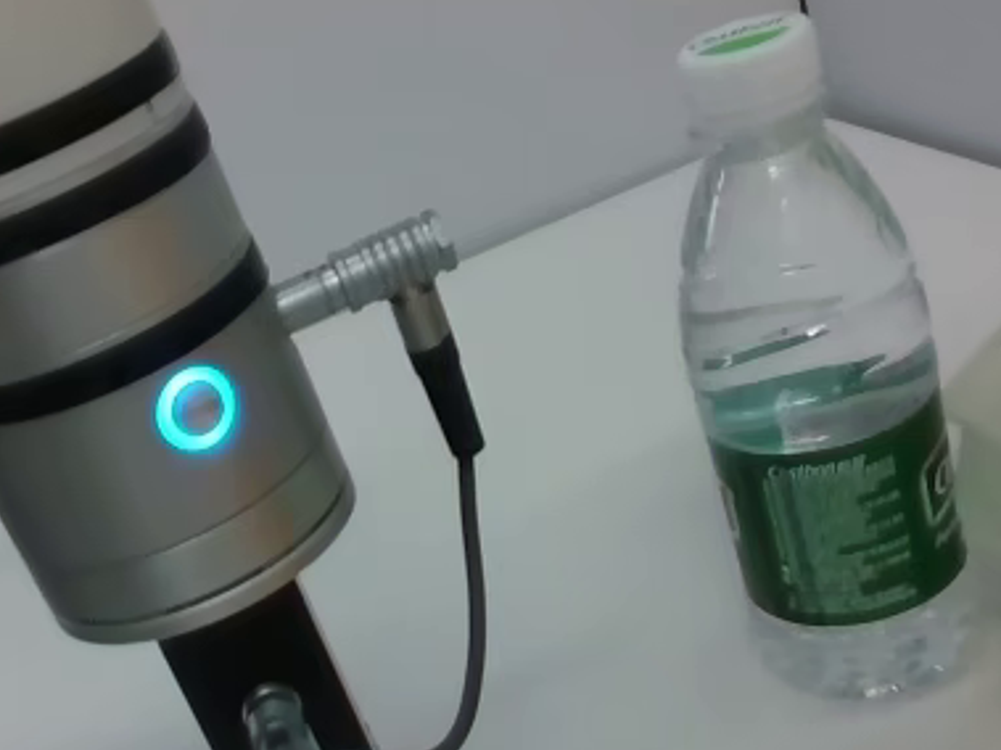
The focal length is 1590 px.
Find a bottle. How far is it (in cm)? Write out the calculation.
Position in the image: (809, 352)
Edge pixels: (744, 21), (879, 697)
Size in the image = √((879 − 744)² + (697 − 21)²) = 689 px
Actual size ≈ 17.8 cm
Distance = focal length × actual size ÷ size in the image = 1590 × 17.8 ÷ 689 = 41.1 cm
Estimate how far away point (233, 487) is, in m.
0.262
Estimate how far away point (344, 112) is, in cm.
78.4
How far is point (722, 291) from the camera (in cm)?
38.9
